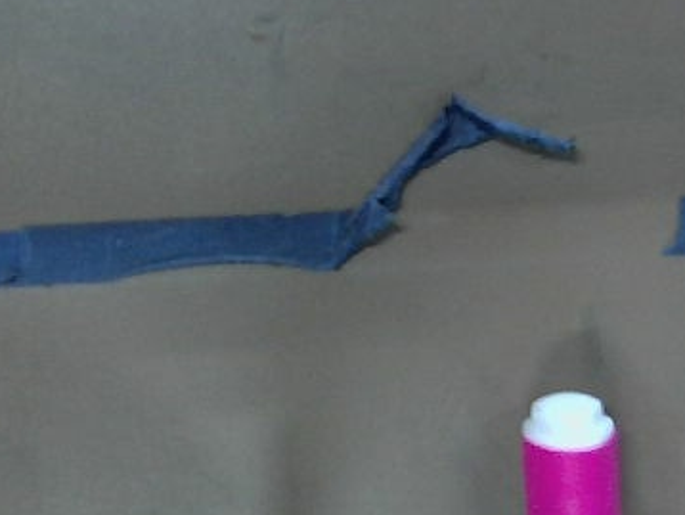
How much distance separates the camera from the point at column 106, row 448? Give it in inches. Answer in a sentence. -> From where the picture was taken, the point at column 106, row 448 is about 6.2 in away.
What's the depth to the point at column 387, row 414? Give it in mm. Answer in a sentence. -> From where the picture was taken, the point at column 387, row 414 is about 154 mm away.
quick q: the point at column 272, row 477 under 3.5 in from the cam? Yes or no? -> No.
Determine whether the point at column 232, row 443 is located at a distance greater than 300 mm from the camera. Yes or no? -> No.
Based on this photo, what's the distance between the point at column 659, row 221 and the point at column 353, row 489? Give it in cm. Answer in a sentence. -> Going straight from the point at column 659, row 221 to the point at column 353, row 489 covers 7.1 cm.
